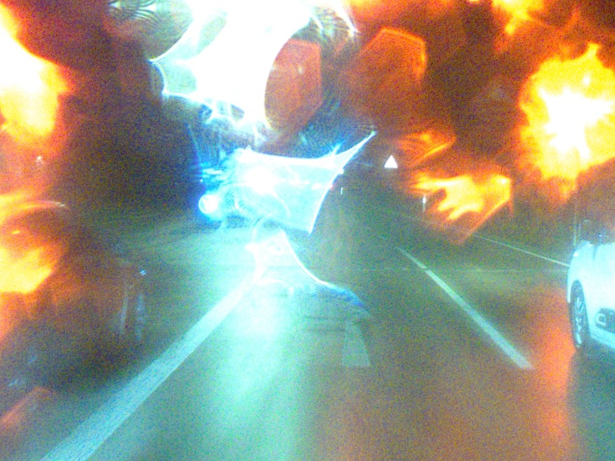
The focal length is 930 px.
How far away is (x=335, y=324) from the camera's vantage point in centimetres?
1066

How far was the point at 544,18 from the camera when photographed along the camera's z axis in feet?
109

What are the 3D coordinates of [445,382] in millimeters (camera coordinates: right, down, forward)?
(1106, 1163, 7478)

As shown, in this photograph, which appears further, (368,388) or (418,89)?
(418,89)

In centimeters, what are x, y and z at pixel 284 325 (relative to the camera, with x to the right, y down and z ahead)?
(-25, 100, 1044)

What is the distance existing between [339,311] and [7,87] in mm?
5153

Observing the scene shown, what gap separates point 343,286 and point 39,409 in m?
8.69

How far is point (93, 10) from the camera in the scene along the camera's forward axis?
1300cm

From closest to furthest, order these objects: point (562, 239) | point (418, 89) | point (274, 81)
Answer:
point (562, 239) → point (274, 81) → point (418, 89)

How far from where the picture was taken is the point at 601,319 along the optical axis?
815 centimetres

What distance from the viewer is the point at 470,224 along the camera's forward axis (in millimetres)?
33681

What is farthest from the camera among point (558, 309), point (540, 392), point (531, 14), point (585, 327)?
point (531, 14)

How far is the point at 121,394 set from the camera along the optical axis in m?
7.04

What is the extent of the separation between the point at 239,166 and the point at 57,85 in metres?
28.6

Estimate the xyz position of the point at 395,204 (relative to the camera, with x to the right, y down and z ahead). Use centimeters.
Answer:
(559, -160, 5957)

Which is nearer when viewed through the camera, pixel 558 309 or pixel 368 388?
pixel 368 388

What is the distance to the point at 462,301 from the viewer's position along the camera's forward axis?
12.8 meters

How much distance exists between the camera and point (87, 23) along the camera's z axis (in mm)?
12479

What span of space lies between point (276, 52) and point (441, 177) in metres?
21.2

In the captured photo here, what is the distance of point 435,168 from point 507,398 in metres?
53.0

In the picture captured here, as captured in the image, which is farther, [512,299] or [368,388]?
[512,299]

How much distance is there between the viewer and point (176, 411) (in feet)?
21.7

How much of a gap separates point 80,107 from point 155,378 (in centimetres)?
613
